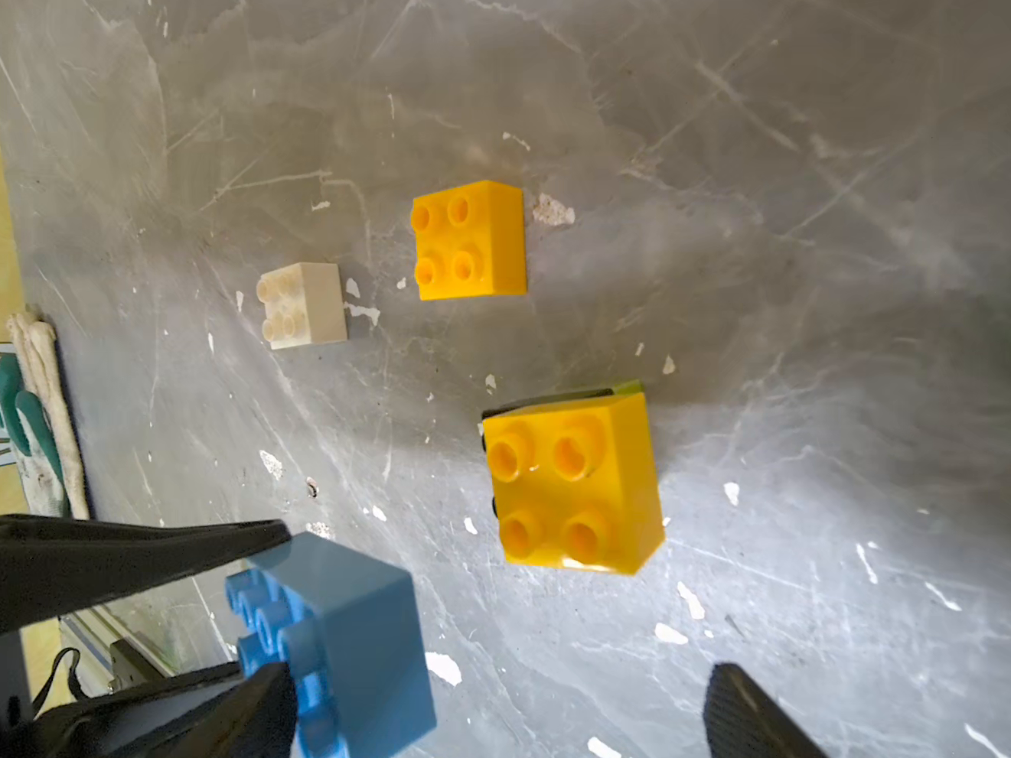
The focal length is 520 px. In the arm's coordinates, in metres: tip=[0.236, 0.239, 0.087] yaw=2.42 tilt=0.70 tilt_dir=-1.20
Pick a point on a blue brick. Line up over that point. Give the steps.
Blue brick: at (350, 650)
Going straight down, the gripper lands at: (655, 538)
Offset right in the picture ≈ -0.021 m
Offset up in the picture ≈ 0.008 m (measured in the arm's xy plane; from this camera angle, the point appears below the landing spot)
Picture right, in the arm's axes = (cos(yaw), sin(yaw)) = (cos(2.42), sin(2.42)) = (-0.751, 0.661)
Picture up, in the arm's axes = (-sin(yaw), cos(yaw)) = (-0.661, -0.751)
Move = offset right × picture right + offset up × picture up = -0.021 × (-0.751, 0.661) + 0.008 × (-0.661, -0.751) = (0.010, -0.020) m
New position = tip + move = (0.236, 0.239) + (0.010, -0.020) = (0.246, 0.219) m
Length of the move = √(0.010² + (-0.020)²) = 0.022 m
Lined up already (within 0.02 m)? 0.022 ≥ 0.02, so no
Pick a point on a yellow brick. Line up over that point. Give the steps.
Yellow brick: at (469, 242)
Going straight down, the gripper lands at: (655, 538)
Offset right in the picture ≈ -0.056 m
Offset up in the picture ≈ 0.084 m
Picture right, in the arm's axes = (cos(yaw), sin(yaw)) = (cos(2.42), sin(2.42)) = (-0.751, 0.661)
Picture up, in the arm's axes = (-sin(yaw), cos(yaw)) = (-0.661, -0.751)
Move = offset right × picture right + offset up × picture up = -0.056 × (-0.751, 0.661) + 0.084 × (-0.661, -0.751) = (-0.013, -0.100) m
New position = tip + move = (0.236, 0.239) + (-0.013, -0.100) = (0.223, 0.139) m
Length of the move = √((-0.013)² + (-0.100)²) = 0.101 m
Lined up already (within 0.02 m)? 0.101 ≥ 0.02, so no
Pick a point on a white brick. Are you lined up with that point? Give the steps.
White brick: at (301, 306)
Going straight down, the gripper lands at: (655, 538)
Offset right in the picture ≈ -0.147 m
Offset up in the picture ≈ 0.066 m
Picture right, in the arm's axes = (cos(yaw), sin(yaw)) = (cos(2.42), sin(2.42)) = (-0.751, 0.661)
Picture up, in the arm's axes = (-sin(yaw), cos(yaw)) = (-0.661, -0.751)
Move = offset right × picture right + offset up × picture up = -0.147 × (-0.751, 0.661) + 0.066 × (-0.661, -0.751) = (0.067, -0.147) m
New position = tip + move = (0.236, 0.239) + (0.067, -0.147) = (0.303, 0.092) m
Length of the move = √(0.067² + (-0.147)²) = 0.162 m
Lined up (within 0.02 m)? 0.162 ≥ 0.02, so no
